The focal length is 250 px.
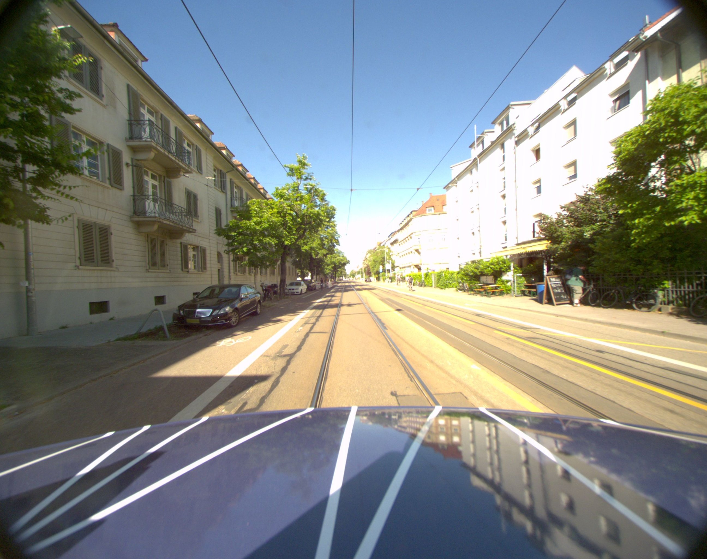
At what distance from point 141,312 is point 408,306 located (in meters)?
12.9

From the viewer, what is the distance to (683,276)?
7.95 m

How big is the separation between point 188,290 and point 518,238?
27.3 metres

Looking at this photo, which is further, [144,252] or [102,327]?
[144,252]

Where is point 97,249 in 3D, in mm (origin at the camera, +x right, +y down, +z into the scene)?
(-9761, -1248, 9429)

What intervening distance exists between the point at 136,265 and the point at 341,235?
28640 millimetres

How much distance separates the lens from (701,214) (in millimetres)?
6054

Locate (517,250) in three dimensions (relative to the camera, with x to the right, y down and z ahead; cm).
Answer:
(1318, -261, 2014)

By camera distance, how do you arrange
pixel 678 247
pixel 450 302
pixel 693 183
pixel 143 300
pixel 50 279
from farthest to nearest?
pixel 450 302
pixel 143 300
pixel 678 247
pixel 50 279
pixel 693 183

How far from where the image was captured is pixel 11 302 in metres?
6.96

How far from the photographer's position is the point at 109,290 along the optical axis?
988cm

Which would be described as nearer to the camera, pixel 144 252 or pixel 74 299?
pixel 74 299

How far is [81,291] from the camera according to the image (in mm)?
8844

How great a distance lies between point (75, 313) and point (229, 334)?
5.60 metres

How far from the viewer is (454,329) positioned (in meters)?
7.50

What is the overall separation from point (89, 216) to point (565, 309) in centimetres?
1947

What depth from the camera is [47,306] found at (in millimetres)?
7775

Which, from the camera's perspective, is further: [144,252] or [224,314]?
[144,252]

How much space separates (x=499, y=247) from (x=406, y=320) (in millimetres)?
22682

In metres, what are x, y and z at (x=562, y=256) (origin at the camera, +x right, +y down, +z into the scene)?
(10.46, -1.28, 12.50)

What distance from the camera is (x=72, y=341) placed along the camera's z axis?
23.2 feet

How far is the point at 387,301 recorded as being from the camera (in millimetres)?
16532

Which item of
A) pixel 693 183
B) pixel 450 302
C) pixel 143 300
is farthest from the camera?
pixel 450 302
